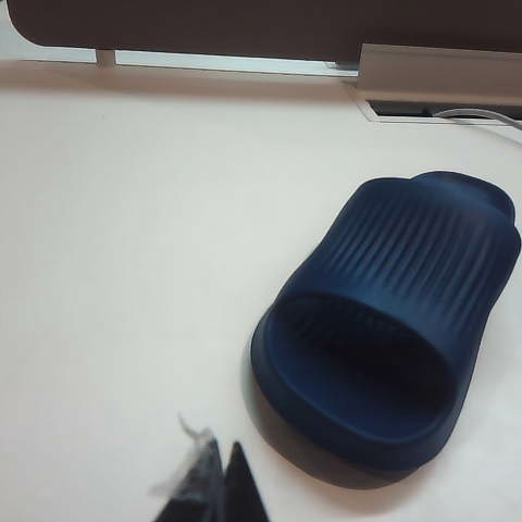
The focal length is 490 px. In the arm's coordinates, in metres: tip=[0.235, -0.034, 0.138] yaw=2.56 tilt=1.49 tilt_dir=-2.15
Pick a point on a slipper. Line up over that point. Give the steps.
Slipper: pixel (365, 342)
Going straight down, the gripper lands: below the picture
Offset right in the picture ≈ 0.060 m
Offset up in the picture ≈ 0.129 m
Picture right, in the arm's axes = (cos(yaw), sin(yaw)) = (cos(2.56), sin(2.56)) = (-0.836, 0.549)
Picture up, in the arm's axes = (-sin(yaw), cos(yaw)) = (-0.549, -0.836)
Move = offset right · picture right + offset up · picture up = 0.060 · (-0.836, 0.549) + 0.129 · (-0.549, -0.836) = (-0.121, -0.075) m
New position = tip + move = (0.235, -0.034) + (-0.121, -0.075) = (0.114, -0.109) m
Distance to move = √((-0.121)² + (-0.075)²) = 0.142 m
Lined up to begin with (within 0.02 m)? 0.142 ≥ 0.02, so no
